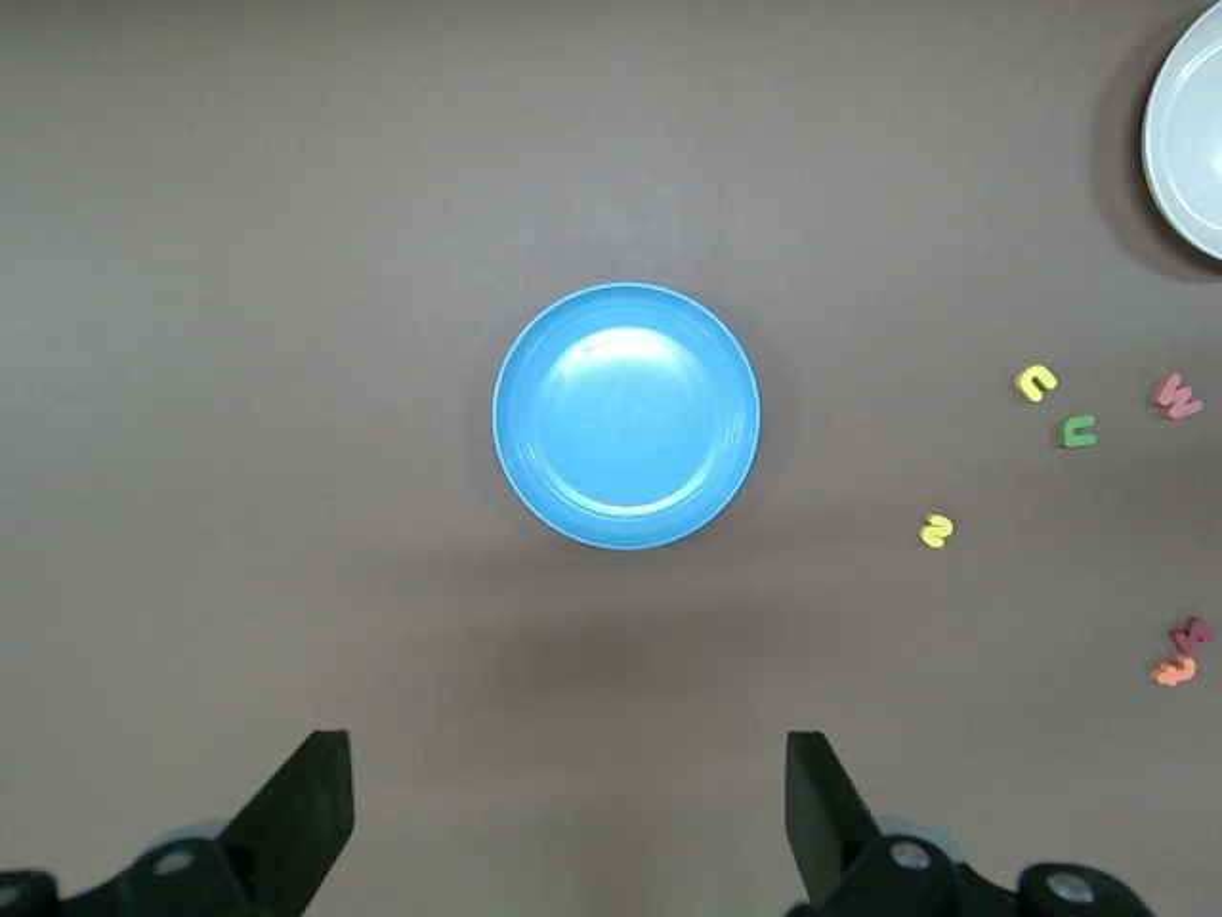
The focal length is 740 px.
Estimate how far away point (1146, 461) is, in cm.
57.2
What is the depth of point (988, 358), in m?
0.562
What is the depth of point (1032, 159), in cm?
54.4
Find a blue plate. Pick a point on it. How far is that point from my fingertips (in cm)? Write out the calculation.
Where the fingertips would meet: pixel (570, 746), depth ≈ 16.4 cm
Blue plate: pixel (625, 402), depth ≈ 56.2 cm
Forward = object depth − fingertip depth = 56.2 − 16.4 = 39.8 cm
Right of the fingertips ≈ 1.7 cm
Down from the fingertips ≈ -11.1 cm
Straight-line distance = √(forward² + right² + down²) = √(39.8² + 1.7² + (-11.1)²) = 41.4 cm
